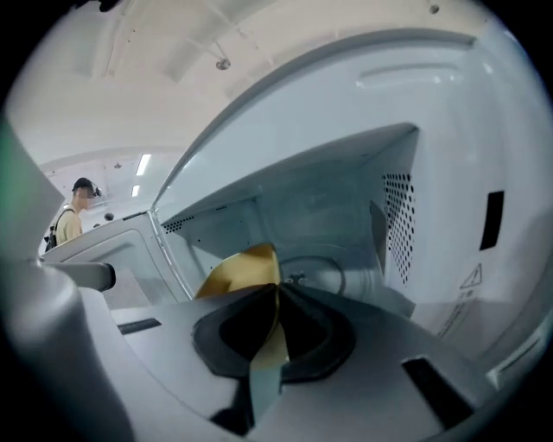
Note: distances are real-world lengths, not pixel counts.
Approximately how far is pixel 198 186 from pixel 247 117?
0.06 metres

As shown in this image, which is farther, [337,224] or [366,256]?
[337,224]

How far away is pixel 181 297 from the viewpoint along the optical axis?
0.18m

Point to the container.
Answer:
(243,272)

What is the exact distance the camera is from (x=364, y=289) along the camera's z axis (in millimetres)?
155

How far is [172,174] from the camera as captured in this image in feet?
0.30

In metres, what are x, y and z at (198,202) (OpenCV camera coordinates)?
(-0.062, -0.012, 0.092)

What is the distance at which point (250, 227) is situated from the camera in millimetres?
375

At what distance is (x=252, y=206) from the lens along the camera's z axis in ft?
1.25

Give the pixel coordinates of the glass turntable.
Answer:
[315, 279]

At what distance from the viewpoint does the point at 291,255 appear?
1.096 feet

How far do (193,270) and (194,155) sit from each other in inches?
8.91

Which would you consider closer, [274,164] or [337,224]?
[274,164]

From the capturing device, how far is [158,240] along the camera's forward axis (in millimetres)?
169

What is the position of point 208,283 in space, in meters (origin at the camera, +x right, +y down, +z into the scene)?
(-0.111, 0.104, 0.179)

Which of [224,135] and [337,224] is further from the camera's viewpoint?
[337,224]

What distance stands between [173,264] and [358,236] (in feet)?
1.24

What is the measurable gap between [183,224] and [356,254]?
0.35 metres

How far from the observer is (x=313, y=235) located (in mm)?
338
